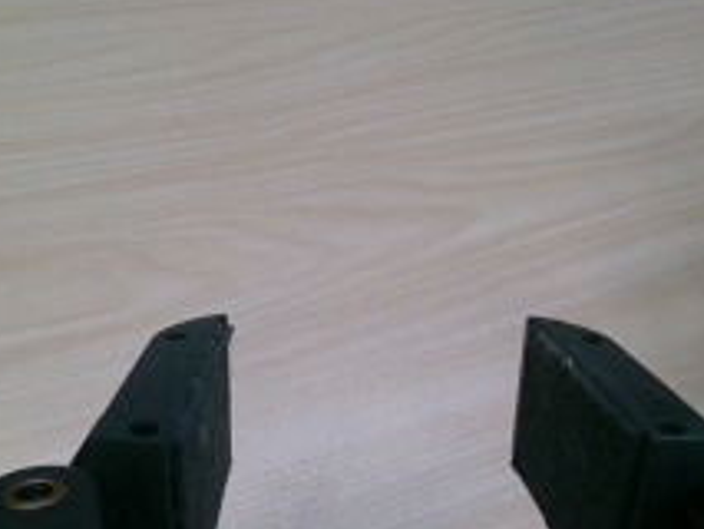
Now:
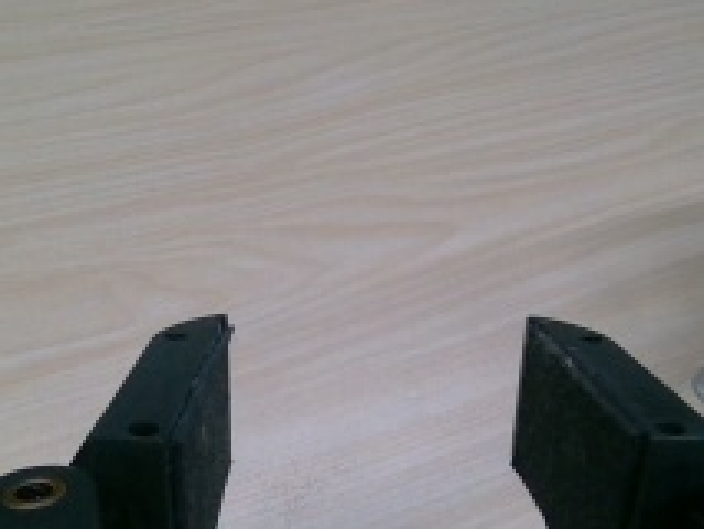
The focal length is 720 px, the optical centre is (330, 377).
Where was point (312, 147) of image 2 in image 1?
[323, 125]
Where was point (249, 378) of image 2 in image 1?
[256, 368]
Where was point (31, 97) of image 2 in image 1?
[23, 63]
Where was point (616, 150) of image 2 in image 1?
[640, 140]
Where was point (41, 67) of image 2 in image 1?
[34, 32]
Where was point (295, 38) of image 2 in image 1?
[305, 12]
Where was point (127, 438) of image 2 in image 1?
on the gripper
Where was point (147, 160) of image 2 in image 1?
[147, 133]
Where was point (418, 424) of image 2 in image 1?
[438, 423]
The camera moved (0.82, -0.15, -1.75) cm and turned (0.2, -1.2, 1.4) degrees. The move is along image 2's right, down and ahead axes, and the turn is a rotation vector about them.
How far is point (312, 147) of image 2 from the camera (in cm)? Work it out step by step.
Same point in image 1: (323, 125)
Lens distortion: small
With the camera's turn undone = (323, 125) rotated by (-0.2, 1.2, -1.4) degrees = (332, 128)
Disparity in x = 332 - 312 = 20 px
Pixels from centre = 332 - 330 = 2 px
Depth = (focal length * move right - pixels from centre * move ahead) / disparity = (720 * 0.82 - 2 * (-1.75)) / 20 = (590.4 - (-3.5)) / 20 = 593.9 / 20 = 29.7 cm
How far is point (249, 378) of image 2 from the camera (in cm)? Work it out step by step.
Same point in image 1: (256, 368)
Lens distortion: small
With the camera's turn undone = (256, 368) rotated by (-0.2, 1.2, -1.4) degrees = (271, 372)
Disparity in x = 271 - 249 = 22 px
Pixels from centre = 271 - 330 = -59 px
Depth = (focal length * move right - pixels from centre * move ahead) / disparity = (720 * 0.82 - (-59) * (-1.75)) / 22 = (590.4 - 103.25) / 22 = 487.15 / 22 = 22.1 cm
